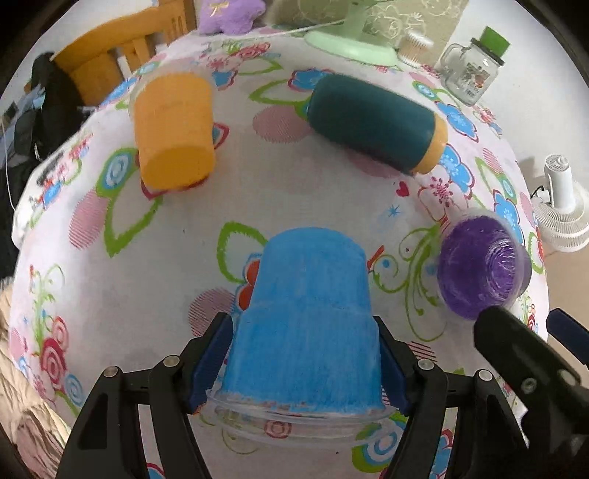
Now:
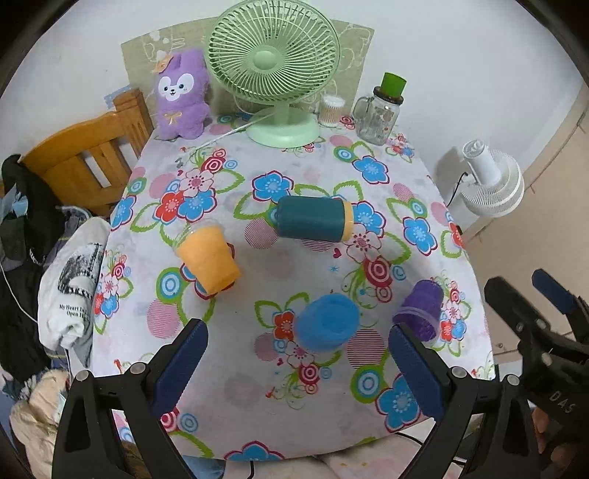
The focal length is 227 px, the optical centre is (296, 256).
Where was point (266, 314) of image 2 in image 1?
[237, 252]
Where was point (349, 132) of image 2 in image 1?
[432, 78]
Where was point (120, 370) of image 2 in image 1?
[31, 283]
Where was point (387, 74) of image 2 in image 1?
[488, 29]
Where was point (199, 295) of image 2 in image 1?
[143, 190]
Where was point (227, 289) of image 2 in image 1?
[189, 189]
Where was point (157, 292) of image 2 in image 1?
[99, 179]
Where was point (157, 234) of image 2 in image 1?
hidden
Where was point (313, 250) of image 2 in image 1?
[362, 171]
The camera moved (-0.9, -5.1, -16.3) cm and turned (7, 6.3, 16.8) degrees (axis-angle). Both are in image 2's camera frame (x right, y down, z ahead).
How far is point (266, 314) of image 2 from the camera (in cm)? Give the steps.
Match in image 1: (237, 252)
Lens distortion: small
With the camera's turn undone = (237, 252) rotated by (-7, -6.3, -16.8) degrees = (215, 302)
Shift in x = 215 - 266 = -51 px
Pixels from centre = 215 - 296 = -81 px
Depth = (focal length * move right - pixels from centre * move ahead) / shift = (227 * (-0.9) - (-81) * (-16.3)) / (-51) = (-204.3 - 1320.3) / (-51) = -1524.6 / (-51) = 29.9 cm
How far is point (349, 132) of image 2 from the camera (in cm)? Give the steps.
Match in image 1: (432, 78)
Lens distortion: too large to triangulate
Depth by eye ≈ 50.7 cm
